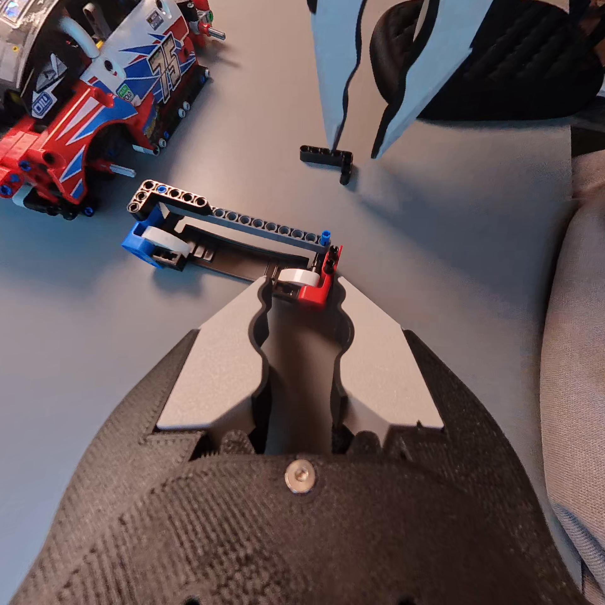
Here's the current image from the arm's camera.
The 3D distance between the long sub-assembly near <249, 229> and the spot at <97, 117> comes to 10 cm.
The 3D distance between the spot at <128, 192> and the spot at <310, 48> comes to 21 cm.
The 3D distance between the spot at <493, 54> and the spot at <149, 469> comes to 33 cm.
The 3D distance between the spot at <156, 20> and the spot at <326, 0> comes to 14 cm.
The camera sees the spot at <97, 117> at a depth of 14 cm.
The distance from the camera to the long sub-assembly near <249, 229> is 15 cm.
